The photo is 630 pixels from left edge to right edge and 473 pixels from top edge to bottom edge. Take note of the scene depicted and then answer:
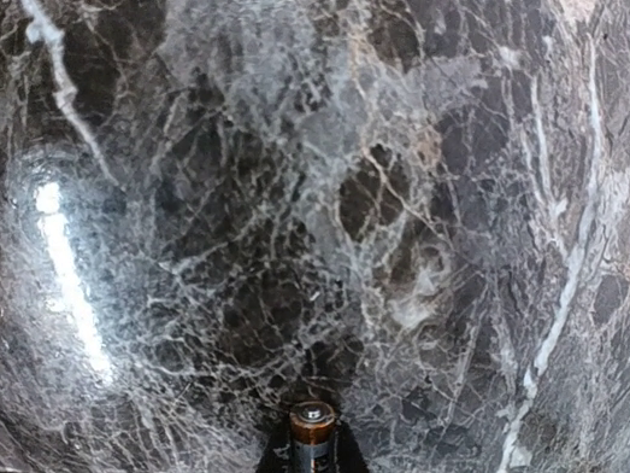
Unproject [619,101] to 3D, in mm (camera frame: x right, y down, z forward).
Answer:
(85, -37, 90)

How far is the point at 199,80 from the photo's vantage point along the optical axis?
0.075 metres

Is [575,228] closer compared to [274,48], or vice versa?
[274,48]

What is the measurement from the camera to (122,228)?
7.9 centimetres

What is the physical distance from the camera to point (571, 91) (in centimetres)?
8.7

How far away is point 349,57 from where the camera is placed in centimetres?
7.8

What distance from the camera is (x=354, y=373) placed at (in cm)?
9.4

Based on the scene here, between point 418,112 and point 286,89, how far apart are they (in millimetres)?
28

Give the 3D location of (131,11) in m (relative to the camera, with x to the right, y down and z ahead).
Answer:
(-0.037, -0.045, 0.069)

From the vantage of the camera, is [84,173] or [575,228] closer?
[84,173]

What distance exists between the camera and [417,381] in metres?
0.098

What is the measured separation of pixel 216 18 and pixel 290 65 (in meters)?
0.018

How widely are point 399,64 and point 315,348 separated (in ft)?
0.211

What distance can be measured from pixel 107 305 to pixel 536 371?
11.5cm

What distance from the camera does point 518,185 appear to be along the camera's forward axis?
0.090m

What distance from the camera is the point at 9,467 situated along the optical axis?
8.8 centimetres

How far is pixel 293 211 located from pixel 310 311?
0.88 inches

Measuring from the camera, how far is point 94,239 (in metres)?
0.078

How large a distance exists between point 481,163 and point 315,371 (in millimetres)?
61

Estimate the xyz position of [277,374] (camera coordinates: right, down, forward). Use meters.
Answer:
(-0.009, 0.032, 0.091)
